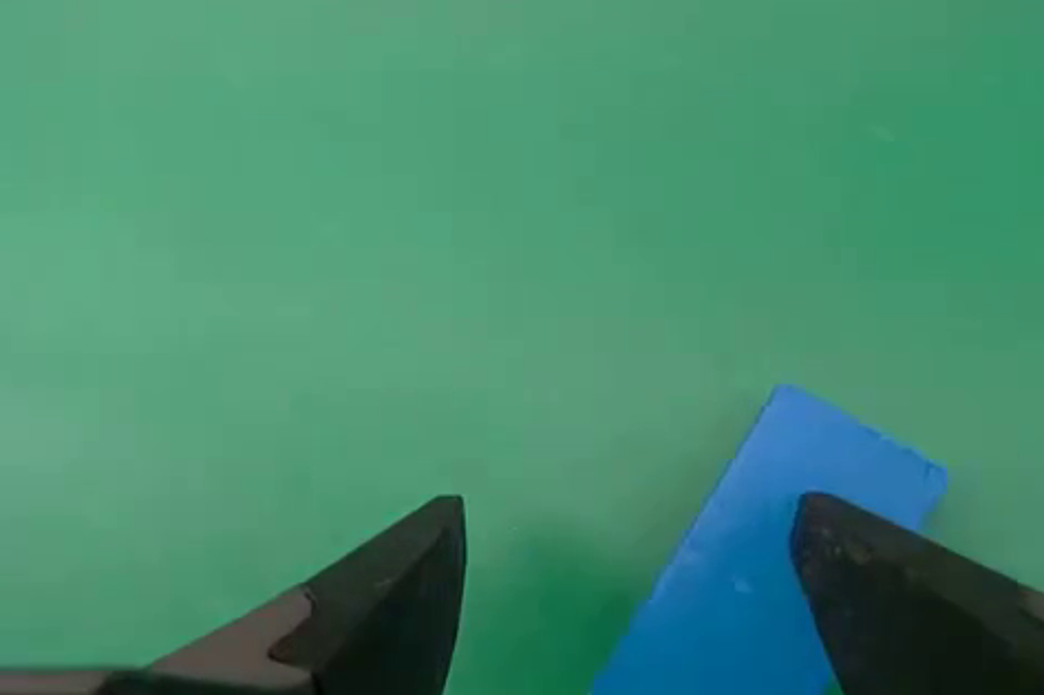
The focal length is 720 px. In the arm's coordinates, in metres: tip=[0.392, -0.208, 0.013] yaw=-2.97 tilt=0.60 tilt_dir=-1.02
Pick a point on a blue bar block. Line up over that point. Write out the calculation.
Blue bar block: at (769, 585)
Where the gripper would land: (645, 525)
Gap right in the picture: about 0.020 m
Gap up in the picture: about -0.009 m
Picture right, in the arm's axes = (cos(yaw), sin(yaw)) = (cos(-2.97), sin(-2.97)) = (-0.985, -0.171)
Picture up, in the arm's axes = (-sin(yaw), cos(yaw)) = (0.171, -0.985)
Move = gap right * picture right + gap up * picture up = 0.020 * (-0.985, -0.171) + (-0.009) * (0.171, -0.985) = (-0.021, 0.005) m
New position = tip + move = (0.392, -0.208) + (-0.021, 0.005) = (0.371, -0.203) m
Distance to move = sqrt((-0.021)^2 + 0.005^2) = 0.022 m
Lined up already (within 0.02 m)? 0.022 >= 0.02, so no
